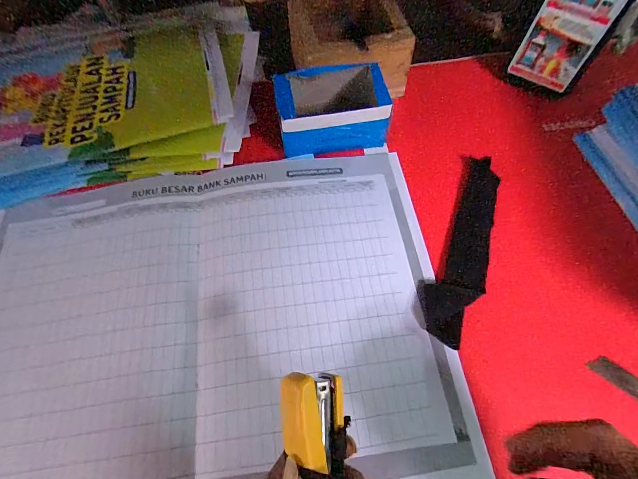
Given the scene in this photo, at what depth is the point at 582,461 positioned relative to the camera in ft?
0.616

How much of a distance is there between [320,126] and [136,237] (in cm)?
21.7

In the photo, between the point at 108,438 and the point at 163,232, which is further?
the point at 163,232

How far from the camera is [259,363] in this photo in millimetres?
288

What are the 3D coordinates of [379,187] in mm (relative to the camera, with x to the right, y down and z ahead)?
(65, -56, 373)

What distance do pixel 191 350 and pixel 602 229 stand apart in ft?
1.352

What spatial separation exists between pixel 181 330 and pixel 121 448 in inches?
3.73

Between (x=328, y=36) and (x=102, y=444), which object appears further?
(x=328, y=36)

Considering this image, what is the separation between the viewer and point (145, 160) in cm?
38.8

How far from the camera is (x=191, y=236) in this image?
348 millimetres

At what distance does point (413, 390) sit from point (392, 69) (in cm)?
33.3

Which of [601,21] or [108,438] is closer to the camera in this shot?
[108,438]

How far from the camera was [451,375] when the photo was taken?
0.290 meters

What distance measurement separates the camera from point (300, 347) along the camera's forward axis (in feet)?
0.965

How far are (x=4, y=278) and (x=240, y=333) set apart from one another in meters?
0.245

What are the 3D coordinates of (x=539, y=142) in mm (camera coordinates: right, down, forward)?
(263, -115, 413)

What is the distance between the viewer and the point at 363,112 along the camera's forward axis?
0.358 meters

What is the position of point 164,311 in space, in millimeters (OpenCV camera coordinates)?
(-139, 65, 312)

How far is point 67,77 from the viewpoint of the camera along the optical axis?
16.04 inches

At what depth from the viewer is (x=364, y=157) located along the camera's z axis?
39.3 cm

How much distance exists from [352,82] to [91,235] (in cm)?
31.8
